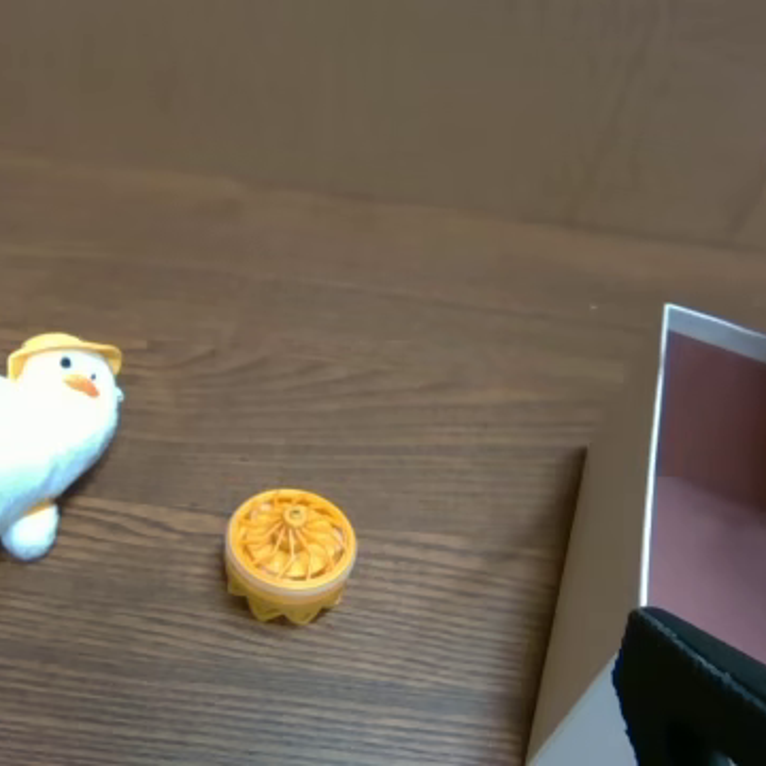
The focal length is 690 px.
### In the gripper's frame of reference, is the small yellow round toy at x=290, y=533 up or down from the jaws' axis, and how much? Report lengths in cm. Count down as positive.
10

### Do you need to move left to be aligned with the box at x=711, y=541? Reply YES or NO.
NO

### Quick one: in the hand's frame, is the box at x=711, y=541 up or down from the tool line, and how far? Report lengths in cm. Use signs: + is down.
13

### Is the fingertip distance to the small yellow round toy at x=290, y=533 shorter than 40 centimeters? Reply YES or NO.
YES

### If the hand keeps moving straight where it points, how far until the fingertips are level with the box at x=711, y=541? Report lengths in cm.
18

